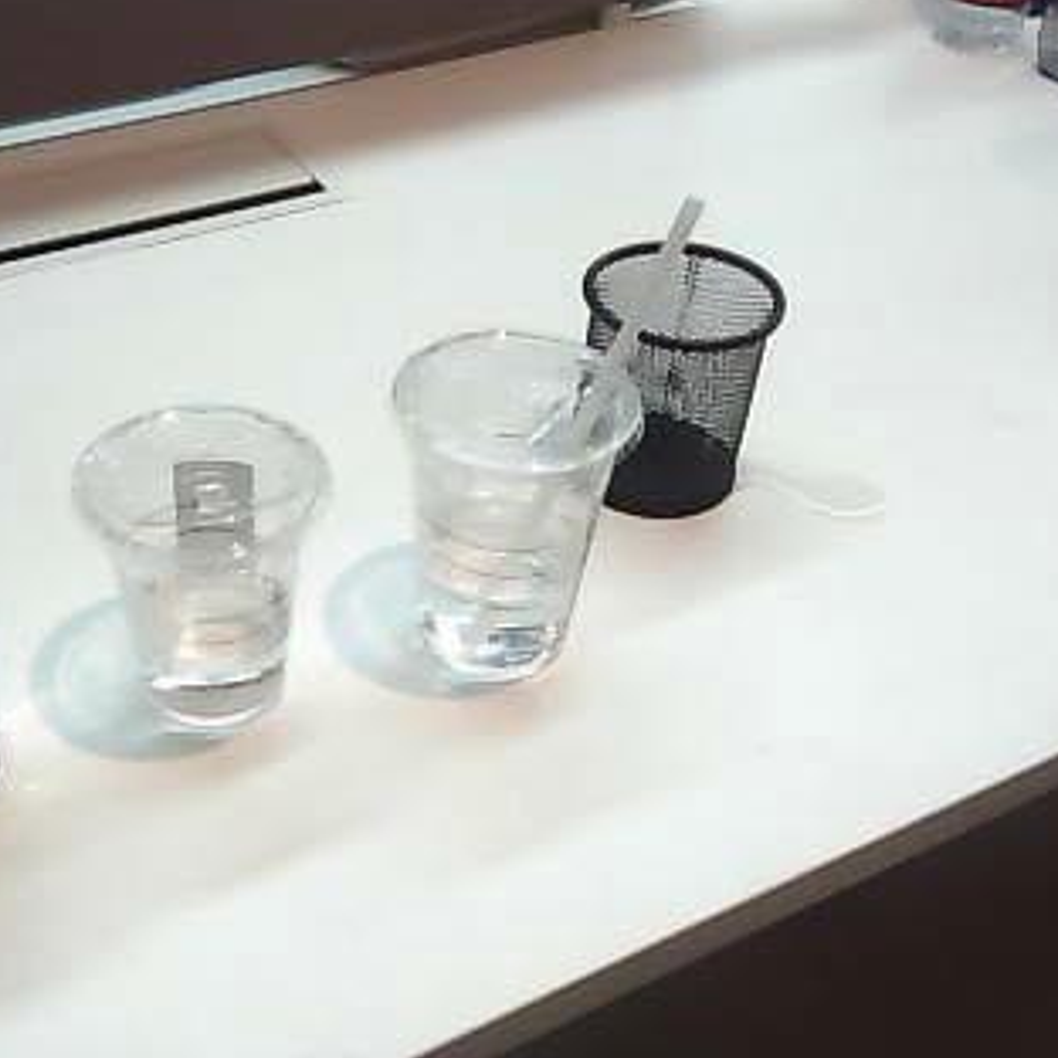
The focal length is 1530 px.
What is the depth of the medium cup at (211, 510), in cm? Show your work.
Physical size ≈ 12.5 cm
Endpoints: (173, 407), (280, 697)
Apparent size = √((280 − 173)² + (697 − 407)²) = 309 px
Depth = focal length × physical size ÷ apparent size = 1530 × 12.5 ÷ 309 = 61.9 cm
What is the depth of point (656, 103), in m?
1.082
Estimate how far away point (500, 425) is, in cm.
61.1
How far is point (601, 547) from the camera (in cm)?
72.2
